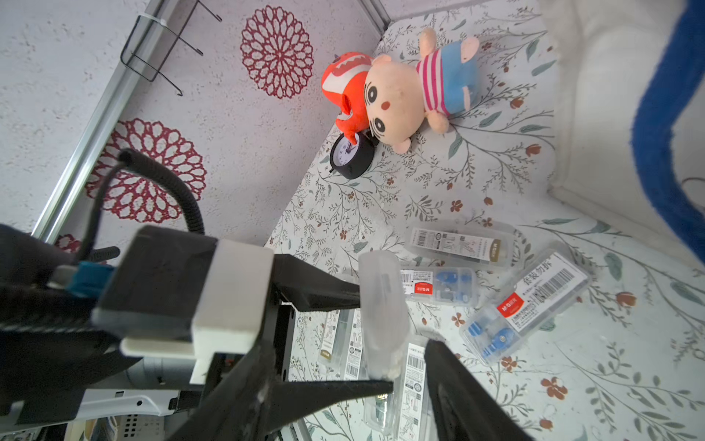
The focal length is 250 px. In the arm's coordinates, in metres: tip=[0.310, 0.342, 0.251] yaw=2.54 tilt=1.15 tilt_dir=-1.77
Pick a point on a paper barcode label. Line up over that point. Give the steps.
Paper barcode label: pixel (554, 278)
Going straight down, the gripper lands at: (506, 368)
Error right in the picture ≈ 0.066 m
Error up in the picture ≈ 0.068 m
Picture right, in the arm's axes = (cos(yaw), sin(yaw)) = (cos(2.54), sin(2.54)) = (-0.824, 0.566)
Picture up, in the arm's axes = (-sin(yaw), cos(yaw)) = (-0.566, -0.824)
Move = error right × picture right + error up × picture up = 0.066 × (-0.824, 0.566) + 0.068 × (-0.566, -0.824) = (-0.093, -0.019) m
Target = tip + move = (0.310, 0.342) + (-0.093, -0.019) = (0.217, 0.323) m
Distance to move = √((-0.093)² + (-0.019)²) = 0.095 m
Lined up already (within 0.02 m)? 0.095 ≥ 0.02, so no
